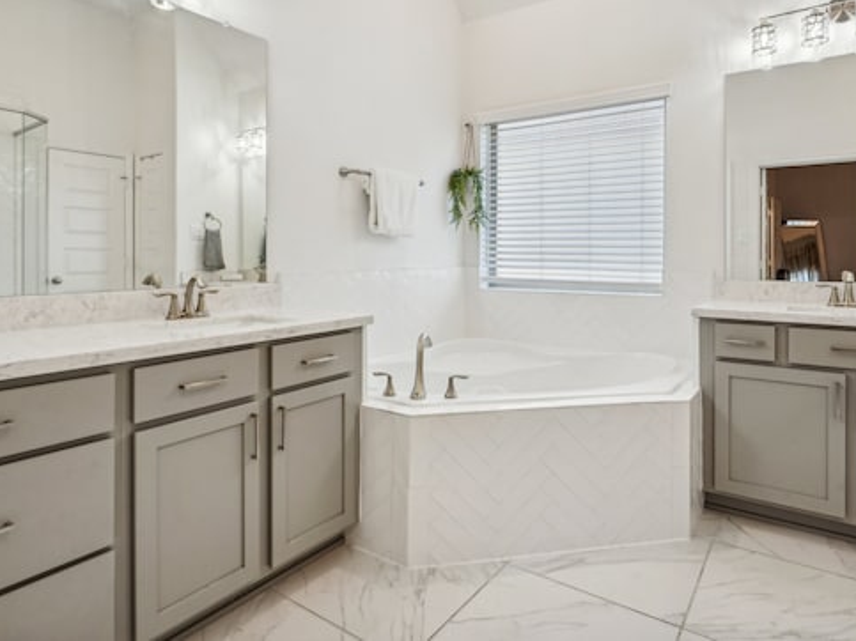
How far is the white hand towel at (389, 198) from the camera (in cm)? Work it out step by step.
Opposite edges: (392, 169), (392, 237)
True size ≈ 35.0 cm
Size in the image = 237 − 169 = 68 px
Focal length ≈ 570 px
Distance = focal length × true size / size in the image = 570 × 35.0 / 68 = 293.4 cm
